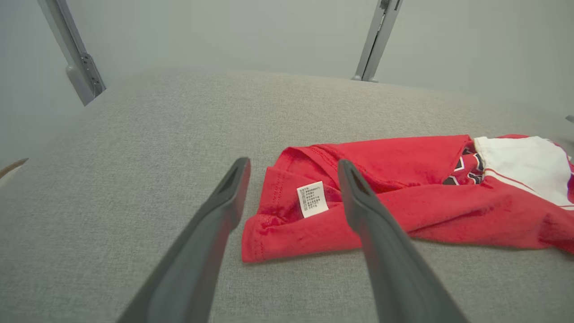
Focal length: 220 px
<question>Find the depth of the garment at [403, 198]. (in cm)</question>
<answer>20.5 centimetres.</answer>
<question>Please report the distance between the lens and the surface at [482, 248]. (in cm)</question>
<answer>21.6 centimetres.</answer>
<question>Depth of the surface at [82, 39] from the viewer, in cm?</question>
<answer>70.8 centimetres.</answer>
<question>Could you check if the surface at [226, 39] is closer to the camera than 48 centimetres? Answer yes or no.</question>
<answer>No.</answer>
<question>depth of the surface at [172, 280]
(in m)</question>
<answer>0.055 metres.</answer>
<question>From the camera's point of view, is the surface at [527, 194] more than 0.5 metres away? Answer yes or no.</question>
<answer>No.</answer>
